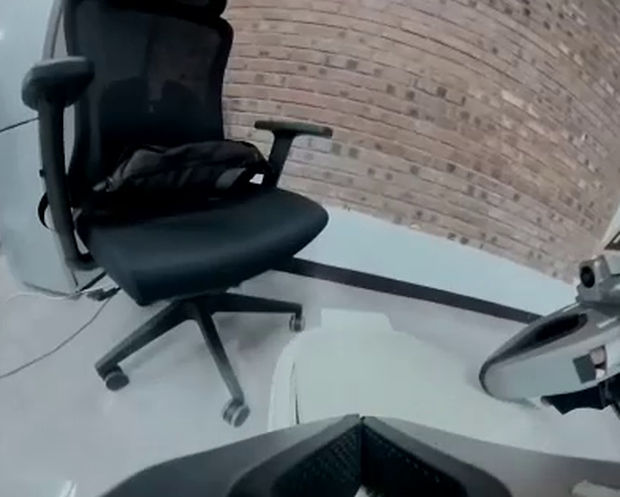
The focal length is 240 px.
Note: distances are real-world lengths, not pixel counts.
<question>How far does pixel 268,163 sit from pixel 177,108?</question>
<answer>30.4cm</answer>
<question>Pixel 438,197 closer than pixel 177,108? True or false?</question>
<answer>false</answer>
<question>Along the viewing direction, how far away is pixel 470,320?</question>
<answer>103.8cm</answer>
